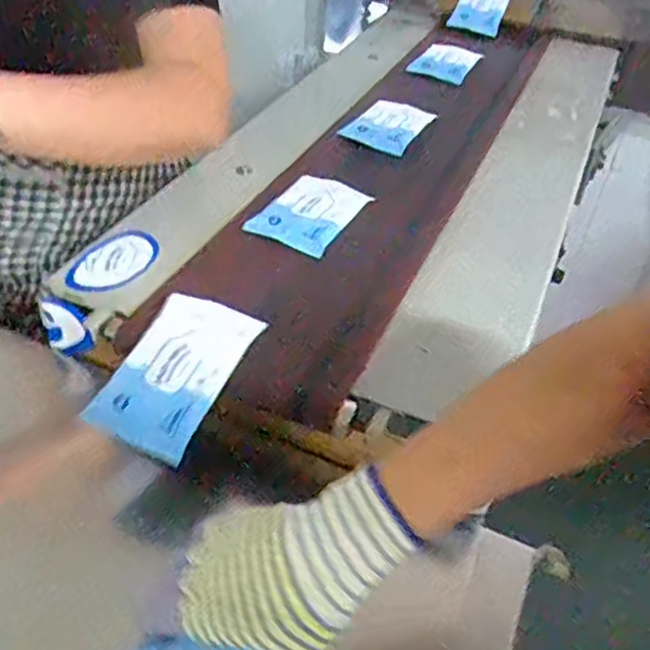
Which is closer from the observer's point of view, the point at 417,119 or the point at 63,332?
the point at 63,332

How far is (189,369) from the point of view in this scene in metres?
0.533

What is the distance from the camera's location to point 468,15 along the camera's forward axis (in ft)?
5.148

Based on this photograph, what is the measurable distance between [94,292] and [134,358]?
0.379 ft

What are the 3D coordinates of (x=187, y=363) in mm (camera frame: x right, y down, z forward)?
(-108, 30, 535)

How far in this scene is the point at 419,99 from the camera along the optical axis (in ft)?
4.299

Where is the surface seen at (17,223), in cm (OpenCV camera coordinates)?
(-39.3, -13.0, 87.0)

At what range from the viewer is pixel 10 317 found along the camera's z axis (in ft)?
2.910

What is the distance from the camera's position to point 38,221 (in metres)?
0.874

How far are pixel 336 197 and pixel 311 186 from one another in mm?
33

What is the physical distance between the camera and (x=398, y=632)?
1.969ft

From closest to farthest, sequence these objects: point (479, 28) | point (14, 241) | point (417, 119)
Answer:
point (14, 241) → point (417, 119) → point (479, 28)

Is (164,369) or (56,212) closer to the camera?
(164,369)

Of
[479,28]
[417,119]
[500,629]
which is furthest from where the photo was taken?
[479,28]

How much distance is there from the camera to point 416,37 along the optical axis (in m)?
1.680

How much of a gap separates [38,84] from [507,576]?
0.729 m

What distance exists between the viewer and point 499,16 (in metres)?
1.542

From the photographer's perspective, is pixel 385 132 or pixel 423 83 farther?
pixel 423 83

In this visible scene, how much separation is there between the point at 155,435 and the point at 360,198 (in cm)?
40.4

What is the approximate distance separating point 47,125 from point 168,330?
0.417 meters

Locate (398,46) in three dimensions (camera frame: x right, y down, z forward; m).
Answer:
(0.188, -0.712, 1.742)

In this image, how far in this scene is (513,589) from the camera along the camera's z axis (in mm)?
560

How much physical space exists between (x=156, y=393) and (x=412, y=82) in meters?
0.978
